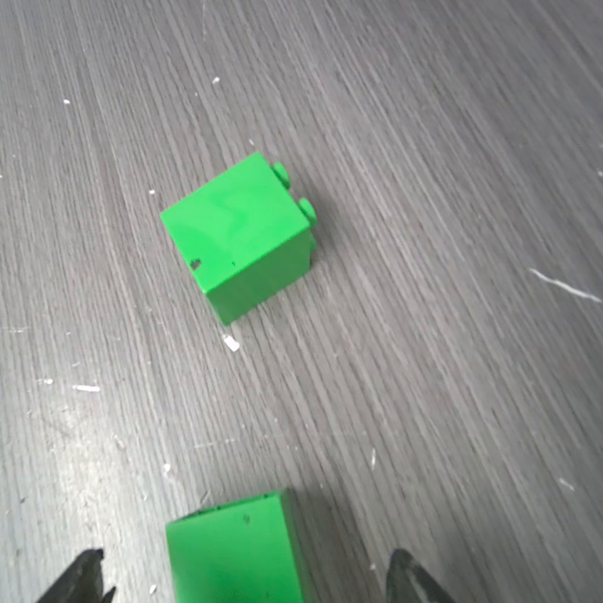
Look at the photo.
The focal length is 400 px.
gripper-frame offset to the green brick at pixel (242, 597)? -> Left: 0.2cm, down: 1.0cm, back: 0.0cm.
